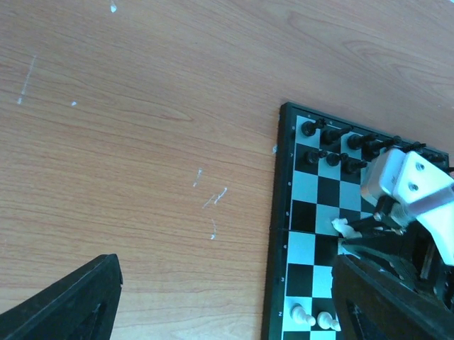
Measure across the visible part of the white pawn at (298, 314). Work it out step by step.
Actual size: about 2.3 cm
Opposite edges: (292, 308), (311, 326)
Size in pixels = sqrt((311 - 292)^2 + (326 - 308)^2) = 26 px
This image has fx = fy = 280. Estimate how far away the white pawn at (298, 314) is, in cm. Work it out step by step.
Depth = focal length * actual size / size in pixels = 280 * 2.3 / 26 = 24.8 cm
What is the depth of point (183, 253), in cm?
25.7
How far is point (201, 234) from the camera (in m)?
0.266
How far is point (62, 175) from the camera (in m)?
0.231
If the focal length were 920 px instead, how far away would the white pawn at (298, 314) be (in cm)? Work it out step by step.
Depth = focal length * actual size / size in pixels = 920 * 2.3 / 26 = 81.4 cm
